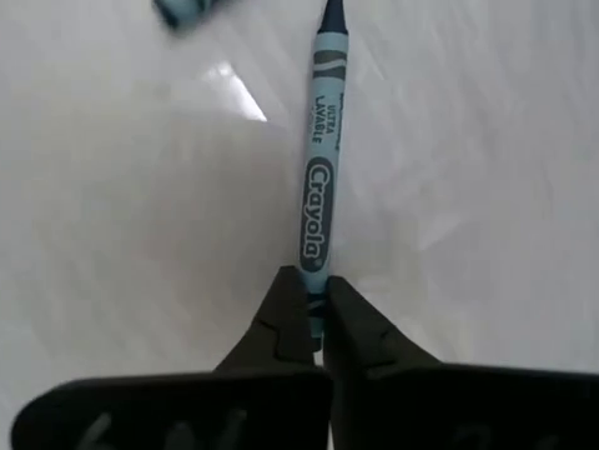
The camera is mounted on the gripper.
How far into the scene is the blue-grey crayon located at x=322, y=149, counting from the camera?
approximately 10.3cm

How far into the scene is the point at x=421, y=23, counting from the camera?
approximately 10.8cm

How far into the scene is the point at x=112, y=110, counting from the camera?
approximately 9.8cm

How far into the scene is the point at x=19, y=396, counting from the camera?
approximately 10.5cm

How far into the scene is the point at x=199, y=356, counting from the camera?
approximately 11.1cm

